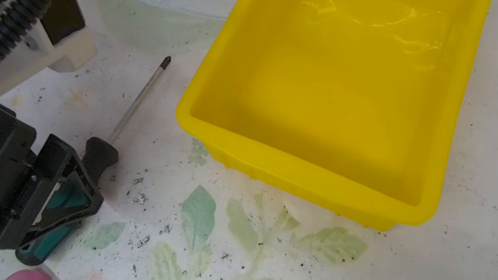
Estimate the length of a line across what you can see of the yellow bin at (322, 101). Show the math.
Actual size ≈ 17.3 cm
Edge pixels: (225, 23), (465, 88)
Apparent size = √((465 − 225)² + (88 − 23)²) = 249 px
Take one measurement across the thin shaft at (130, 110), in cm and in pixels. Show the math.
Actual size ≈ 9.6 cm
Edge pixels: (108, 142), (169, 56)
Apparent size = √((169 − 108)² + (142 − 56)²) = 105 px
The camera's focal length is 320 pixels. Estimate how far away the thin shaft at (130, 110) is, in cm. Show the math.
Depth = focal length × actual size / apparent size = 320 × 9.6 / 105 = 29.3 cm
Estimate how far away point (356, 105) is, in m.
0.290
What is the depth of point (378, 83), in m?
0.294
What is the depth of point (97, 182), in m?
0.289
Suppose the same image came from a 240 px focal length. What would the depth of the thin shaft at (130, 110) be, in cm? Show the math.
Depth = focal length × actual size / apparent size = 240 × 9.6 / 105 = 21.9 cm
